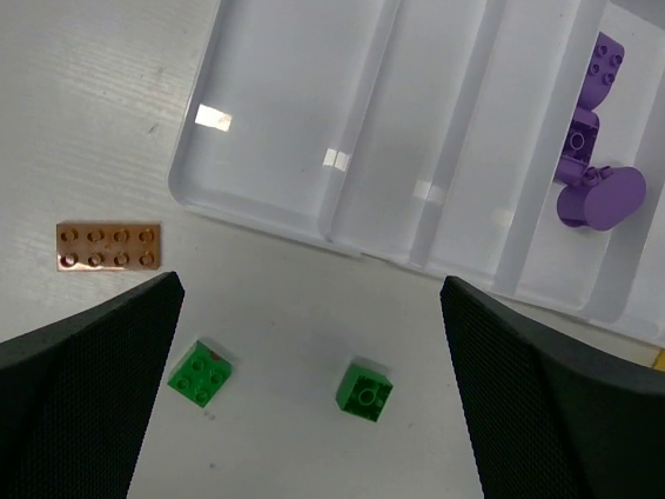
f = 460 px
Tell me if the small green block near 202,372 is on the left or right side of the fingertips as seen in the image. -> left
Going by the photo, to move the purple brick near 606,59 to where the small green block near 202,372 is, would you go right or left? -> left
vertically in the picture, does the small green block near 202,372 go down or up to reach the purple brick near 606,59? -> up
